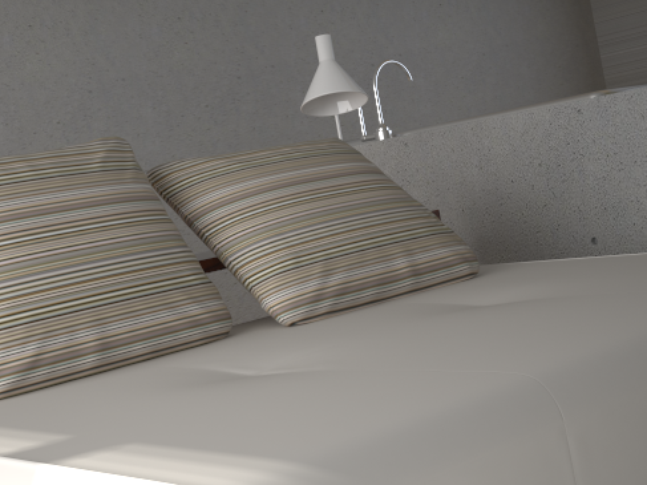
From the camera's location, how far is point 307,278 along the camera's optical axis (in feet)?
10.4

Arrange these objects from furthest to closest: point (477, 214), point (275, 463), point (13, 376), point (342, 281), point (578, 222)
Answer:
point (477, 214)
point (578, 222)
point (342, 281)
point (13, 376)
point (275, 463)

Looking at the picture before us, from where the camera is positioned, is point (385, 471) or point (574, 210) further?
point (574, 210)

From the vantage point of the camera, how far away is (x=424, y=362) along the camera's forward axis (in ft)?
7.39

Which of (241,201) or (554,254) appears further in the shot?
(554,254)

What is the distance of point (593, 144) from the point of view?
4.28m

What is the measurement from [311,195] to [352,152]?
42cm

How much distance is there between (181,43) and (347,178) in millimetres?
3104

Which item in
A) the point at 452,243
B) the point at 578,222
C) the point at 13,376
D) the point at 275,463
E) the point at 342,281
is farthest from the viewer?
the point at 578,222

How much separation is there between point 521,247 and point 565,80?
434 centimetres

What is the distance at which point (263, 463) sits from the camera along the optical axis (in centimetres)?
166

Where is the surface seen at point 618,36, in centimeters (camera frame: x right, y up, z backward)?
(219, 154, -881)

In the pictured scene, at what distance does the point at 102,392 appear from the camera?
99.8 inches

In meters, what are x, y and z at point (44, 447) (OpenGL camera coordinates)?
(-0.48, -0.35, -2.03)

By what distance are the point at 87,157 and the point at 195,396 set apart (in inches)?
43.1

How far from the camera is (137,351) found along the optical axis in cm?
290

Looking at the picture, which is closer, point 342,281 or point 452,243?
point 342,281

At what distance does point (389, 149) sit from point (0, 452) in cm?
319

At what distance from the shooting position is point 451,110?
7804 mm

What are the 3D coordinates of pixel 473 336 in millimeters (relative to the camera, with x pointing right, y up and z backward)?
(305, -191, -2458)

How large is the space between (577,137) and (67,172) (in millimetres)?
2041

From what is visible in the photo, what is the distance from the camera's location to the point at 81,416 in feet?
7.46

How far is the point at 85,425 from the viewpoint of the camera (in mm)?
2165
